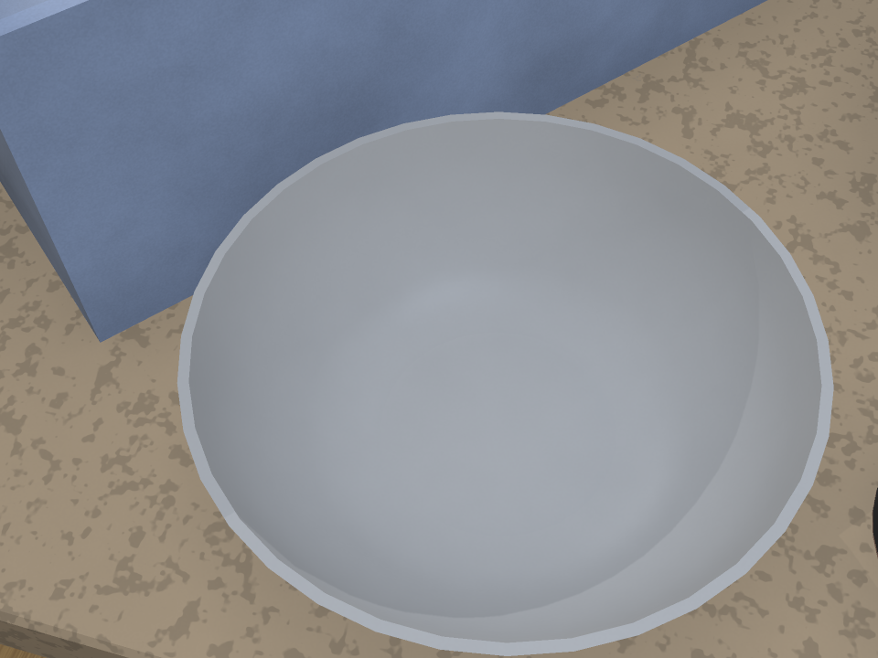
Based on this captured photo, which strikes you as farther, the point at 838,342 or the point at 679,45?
the point at 679,45

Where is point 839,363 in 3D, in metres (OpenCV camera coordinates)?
(0.125, 0.011, 0.348)

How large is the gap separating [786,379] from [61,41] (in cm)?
20.7

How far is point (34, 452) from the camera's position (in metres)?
0.34

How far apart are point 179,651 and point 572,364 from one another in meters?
0.14

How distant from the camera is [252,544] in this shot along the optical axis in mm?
261

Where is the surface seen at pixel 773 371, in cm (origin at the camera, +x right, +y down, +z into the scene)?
(9.2, 1.2, 30.6)

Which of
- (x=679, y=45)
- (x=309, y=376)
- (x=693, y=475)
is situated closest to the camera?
(x=693, y=475)

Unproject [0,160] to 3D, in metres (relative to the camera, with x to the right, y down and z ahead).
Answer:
(-0.135, -0.052, 0.341)

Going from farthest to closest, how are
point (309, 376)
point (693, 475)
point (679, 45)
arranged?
point (679, 45)
point (309, 376)
point (693, 475)

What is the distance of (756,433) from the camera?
0.990ft

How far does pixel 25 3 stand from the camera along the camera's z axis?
45.4cm

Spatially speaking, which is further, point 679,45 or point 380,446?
point 679,45

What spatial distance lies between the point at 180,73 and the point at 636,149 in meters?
0.14

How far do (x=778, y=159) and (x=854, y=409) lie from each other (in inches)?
4.15

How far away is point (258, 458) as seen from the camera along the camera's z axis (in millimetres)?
302

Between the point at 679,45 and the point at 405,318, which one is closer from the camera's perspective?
the point at 405,318

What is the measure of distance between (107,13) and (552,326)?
161mm

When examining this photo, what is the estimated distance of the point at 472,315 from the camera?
35.5 centimetres

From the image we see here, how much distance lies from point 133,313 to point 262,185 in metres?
0.06

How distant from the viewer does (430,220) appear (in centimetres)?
35.4

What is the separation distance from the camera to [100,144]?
0.30 metres

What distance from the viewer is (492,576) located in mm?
302
